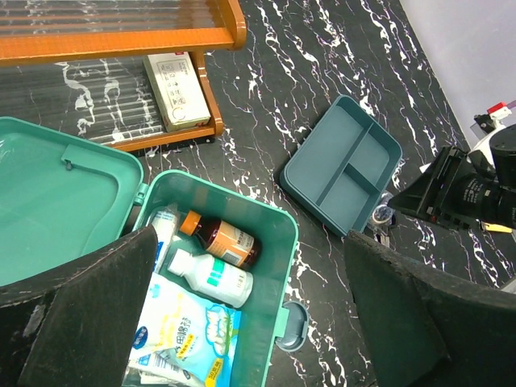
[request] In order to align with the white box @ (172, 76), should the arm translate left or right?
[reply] Left.
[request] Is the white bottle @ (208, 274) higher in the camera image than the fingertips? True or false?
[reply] False.
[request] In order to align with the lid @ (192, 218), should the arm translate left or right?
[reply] Left.
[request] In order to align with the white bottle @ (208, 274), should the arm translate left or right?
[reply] Left.
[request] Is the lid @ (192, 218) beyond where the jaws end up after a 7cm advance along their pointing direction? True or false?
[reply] True.
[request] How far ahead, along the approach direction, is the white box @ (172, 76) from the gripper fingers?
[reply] Around 30.3cm.
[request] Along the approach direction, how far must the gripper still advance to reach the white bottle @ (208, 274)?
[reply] Around 8.3cm.
